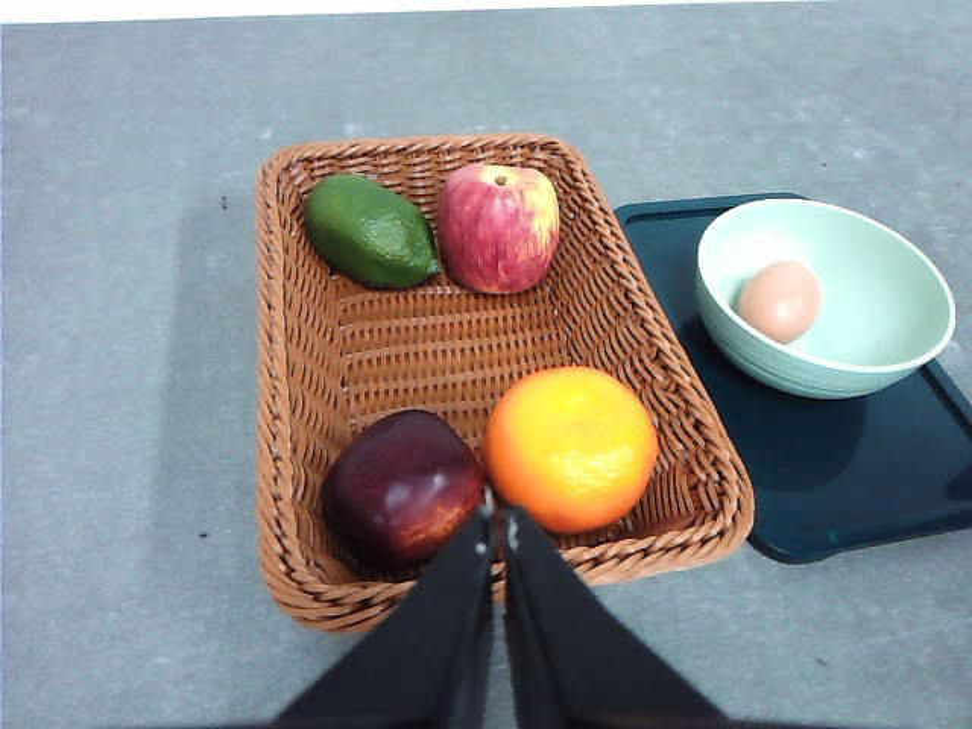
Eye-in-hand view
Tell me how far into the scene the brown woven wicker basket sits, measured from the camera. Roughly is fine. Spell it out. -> Thirty-eight centimetres.
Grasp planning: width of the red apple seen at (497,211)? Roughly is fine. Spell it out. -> Seven centimetres.
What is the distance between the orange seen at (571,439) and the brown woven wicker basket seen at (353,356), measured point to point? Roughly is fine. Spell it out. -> Fifteen centimetres.
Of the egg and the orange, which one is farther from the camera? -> The egg.
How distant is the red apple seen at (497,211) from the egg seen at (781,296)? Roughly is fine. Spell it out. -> Eighteen centimetres.
